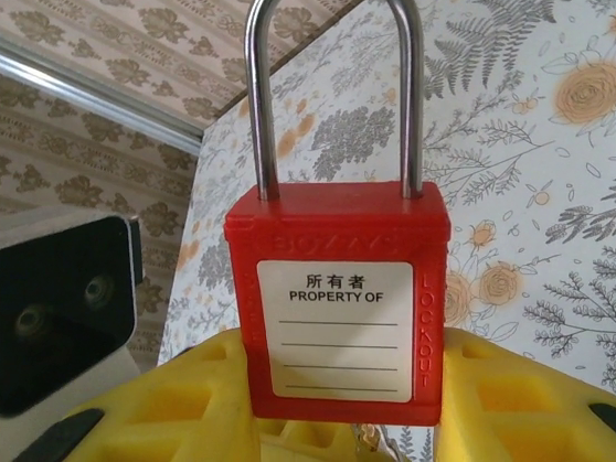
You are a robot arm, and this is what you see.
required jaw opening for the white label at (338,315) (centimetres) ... 3
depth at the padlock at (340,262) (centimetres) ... 8
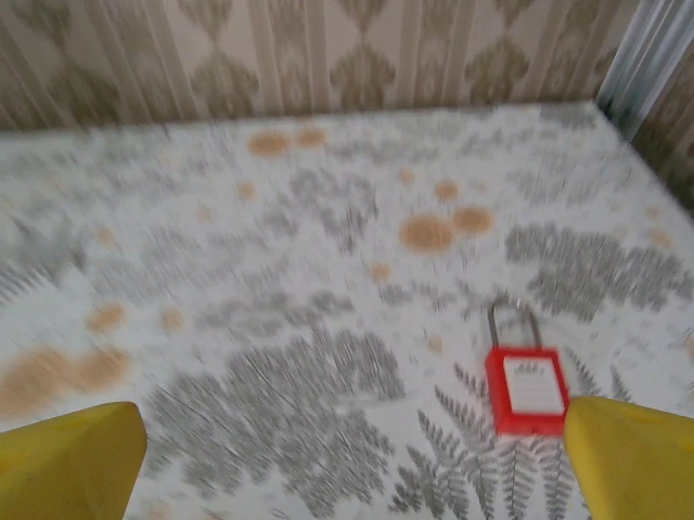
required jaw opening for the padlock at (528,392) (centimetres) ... 4
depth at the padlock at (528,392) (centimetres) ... 23
